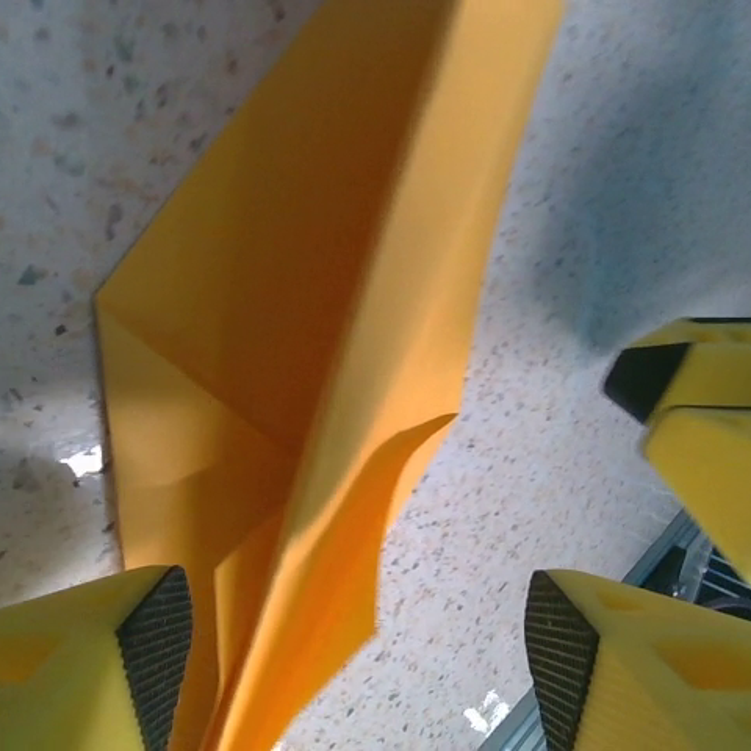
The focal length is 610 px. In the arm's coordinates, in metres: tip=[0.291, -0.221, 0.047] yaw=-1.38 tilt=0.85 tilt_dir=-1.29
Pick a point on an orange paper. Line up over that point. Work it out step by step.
Orange paper: at (288, 313)
Spot straight below the gripper: (272, 542)
Offset right in the picture ≈ 0.015 m
Offset up in the picture ≈ 0.036 m
Picture right, in the arm's axes = (cos(yaw), sin(yaw)) = (cos(-1.38), sin(-1.38)) = (0.190, -0.982)
Picture up, in the arm's axes = (-sin(yaw), cos(yaw)) = (0.982, 0.190)
Move = offset right × picture right + offset up × picture up = 0.015 × (0.190, -0.982) + 0.036 × (0.982, 0.190) = (0.038, -0.008) m
New position = tip + move = (0.291, -0.221) + (0.038, -0.008) = (0.329, -0.229) m
Distance to move = √(0.038² + (-0.008)²) = 0.039 m
Lined up before the move (within 0.02 m)? 0.039 ≥ 0.02, so no
